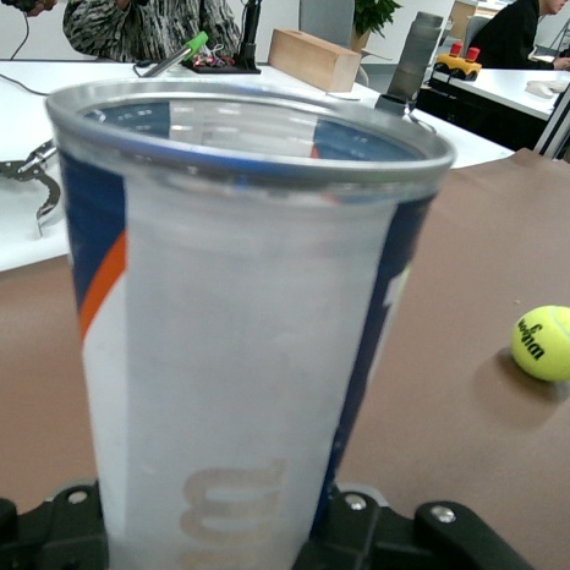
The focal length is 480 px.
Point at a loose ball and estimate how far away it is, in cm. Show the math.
Location: (553, 344)
Endpoints: (551, 381), (559, 306)
Size in the image = √((559 − 551)² + (381 − 306)²) = 75 px
Actual size ≈ 6.6 cm
Depth = focal length × actual size / size in the image = 480 × 6.6 / 75 = 42.2 cm
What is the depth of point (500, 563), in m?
0.094
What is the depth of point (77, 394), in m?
0.323
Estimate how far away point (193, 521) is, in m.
0.093
